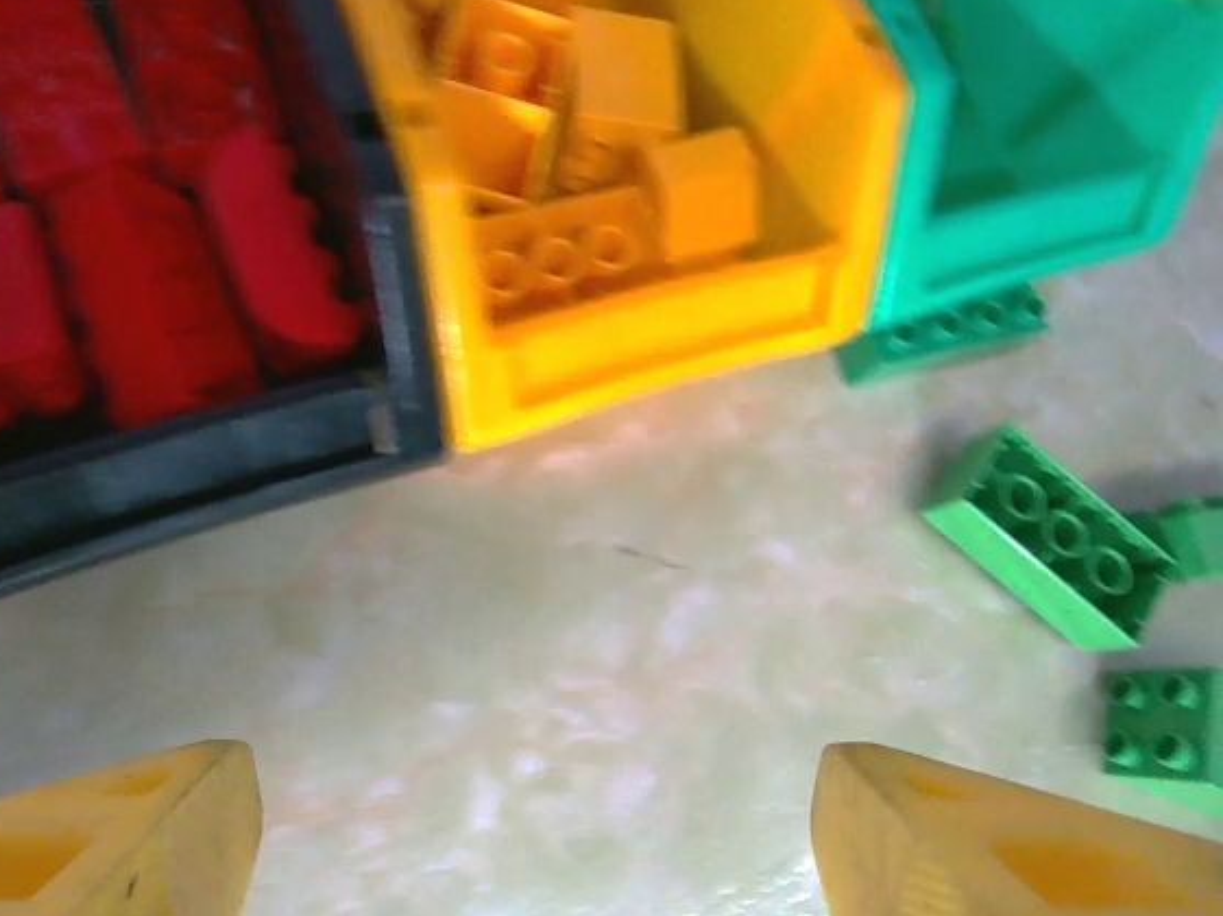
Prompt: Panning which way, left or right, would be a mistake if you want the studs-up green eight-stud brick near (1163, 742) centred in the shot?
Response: left

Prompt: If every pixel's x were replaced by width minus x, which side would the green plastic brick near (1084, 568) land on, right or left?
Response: left

